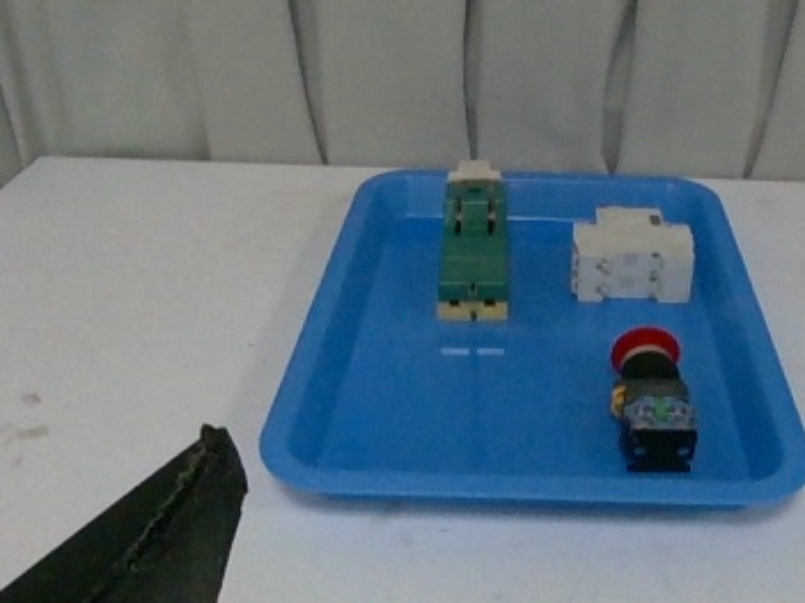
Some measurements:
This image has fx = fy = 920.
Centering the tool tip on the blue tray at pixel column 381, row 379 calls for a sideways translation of 8.4 centimeters left.
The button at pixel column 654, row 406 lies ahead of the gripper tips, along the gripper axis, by 28.0 centimeters.
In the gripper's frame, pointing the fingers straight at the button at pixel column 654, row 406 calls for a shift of 6.1 centimeters right and 22.6 centimeters down.
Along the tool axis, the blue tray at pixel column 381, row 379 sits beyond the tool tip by 33.9 centimeters.
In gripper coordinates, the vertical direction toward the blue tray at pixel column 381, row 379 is down.
